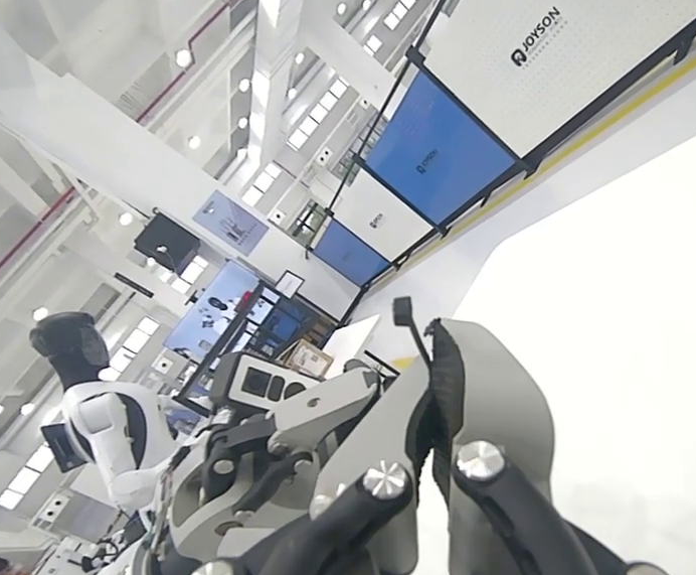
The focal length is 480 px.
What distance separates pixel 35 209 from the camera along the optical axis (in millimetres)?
5624

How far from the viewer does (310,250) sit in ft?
17.269

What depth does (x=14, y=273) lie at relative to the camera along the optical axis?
554.8 centimetres

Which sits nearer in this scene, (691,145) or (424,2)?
(691,145)

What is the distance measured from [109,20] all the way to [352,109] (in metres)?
2.641

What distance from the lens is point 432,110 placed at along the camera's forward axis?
10.429 feet

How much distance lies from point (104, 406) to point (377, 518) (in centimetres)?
168.6

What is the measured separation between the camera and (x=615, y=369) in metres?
0.296

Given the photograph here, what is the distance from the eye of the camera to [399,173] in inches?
153.29

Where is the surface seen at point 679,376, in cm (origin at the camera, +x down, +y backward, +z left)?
(5.3, -24.0, -20.6)

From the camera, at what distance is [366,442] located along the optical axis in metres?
0.098

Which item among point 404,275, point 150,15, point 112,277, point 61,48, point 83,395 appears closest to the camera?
point 83,395

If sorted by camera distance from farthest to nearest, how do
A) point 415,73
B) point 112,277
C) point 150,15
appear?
point 112,277 → point 150,15 → point 415,73

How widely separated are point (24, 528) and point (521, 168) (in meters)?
6.779

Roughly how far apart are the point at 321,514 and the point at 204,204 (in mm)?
4992

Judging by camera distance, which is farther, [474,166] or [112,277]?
[112,277]

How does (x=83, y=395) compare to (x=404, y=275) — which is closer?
(x=83, y=395)

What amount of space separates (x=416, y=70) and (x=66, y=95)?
3.061 m

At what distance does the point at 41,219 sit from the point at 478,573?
255.10 inches

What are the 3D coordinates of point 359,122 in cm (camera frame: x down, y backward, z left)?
(-214.1, -653.4, -29.4)

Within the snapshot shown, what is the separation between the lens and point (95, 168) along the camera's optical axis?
459.2 centimetres

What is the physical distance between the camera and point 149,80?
586.4 centimetres

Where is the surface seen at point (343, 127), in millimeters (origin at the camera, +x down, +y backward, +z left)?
(-2063, -6540, -83)
